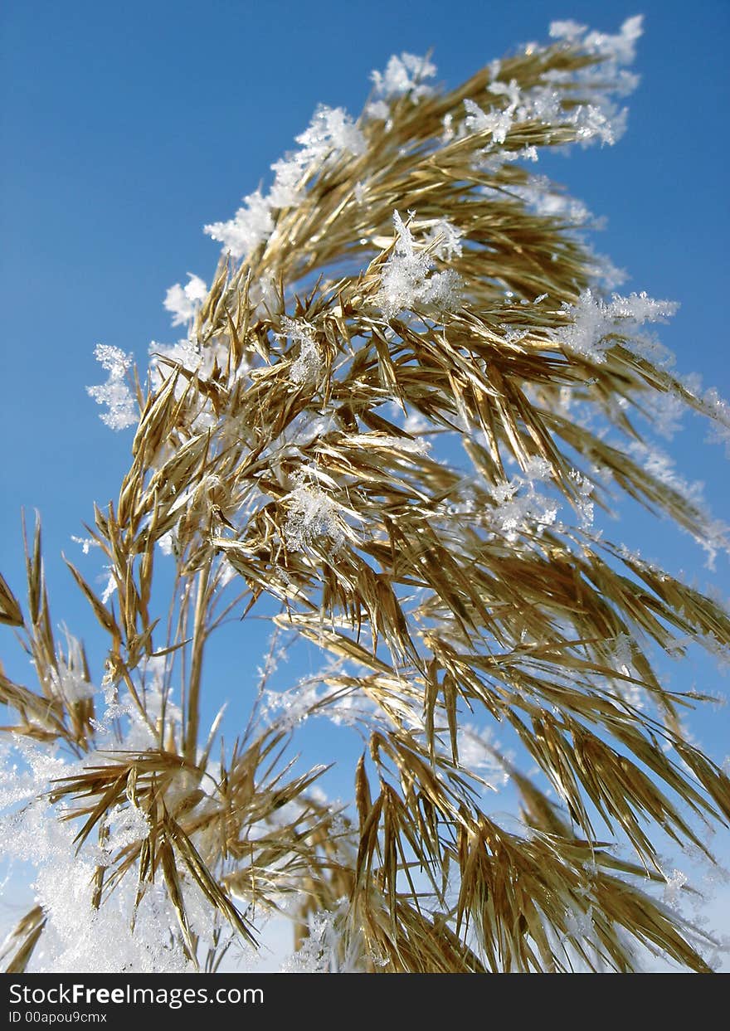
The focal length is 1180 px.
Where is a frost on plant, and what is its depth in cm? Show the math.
Pixel: (114, 387)
Edges: (107, 344), (121, 429)
Apparent span = sqrt((121 - 107)^2 + (429 - 344)^2) = 86 px
Actual span ≈ 1.5 cm
Distance from the camera = focal length * actual span / apparent span = 1180 * 1.5 / 86 = 20.6 cm
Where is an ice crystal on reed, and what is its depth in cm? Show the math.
Pixel: (415, 277)
Edges: (393, 212), (440, 309)
Apparent span = sqrt((440 - 393)^2 + (309 - 212)^2) = 108 px
Actual span ≈ 1.7 cm
Distance from the camera = focal length * actual span / apparent span = 1180 * 1.7 / 108 = 18.6 cm
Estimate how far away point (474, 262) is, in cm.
22.6
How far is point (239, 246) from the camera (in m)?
0.221
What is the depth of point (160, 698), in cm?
22.2
